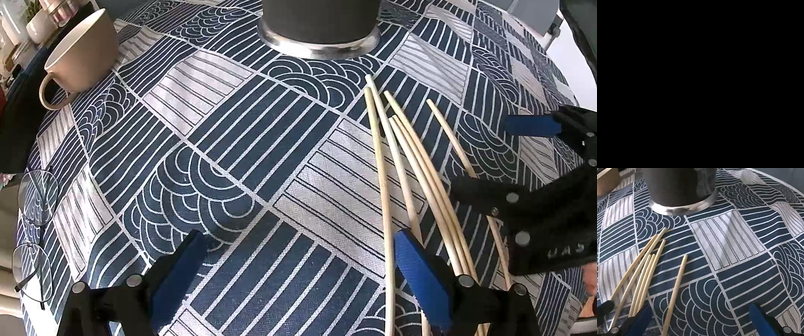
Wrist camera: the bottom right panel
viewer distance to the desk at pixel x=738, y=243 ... 14 cm
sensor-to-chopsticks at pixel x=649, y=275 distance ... 12 cm
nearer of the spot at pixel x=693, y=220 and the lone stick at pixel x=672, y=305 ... The lone stick at pixel x=672, y=305
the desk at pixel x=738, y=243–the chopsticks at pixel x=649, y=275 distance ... 11 cm
